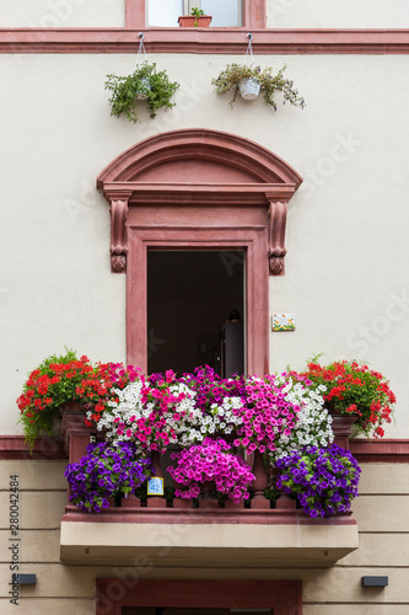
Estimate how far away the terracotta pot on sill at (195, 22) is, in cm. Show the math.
Endpoints: (178, 21), (211, 21)
Actual size ≈ 33.9 cm
Size in pixels = 211 − 178 = 33 px
Focal length ≈ 1460 px
Distance = focal length × actual size / size in pixels = 1460 × 33.9 / 33 = 1499.8 cm
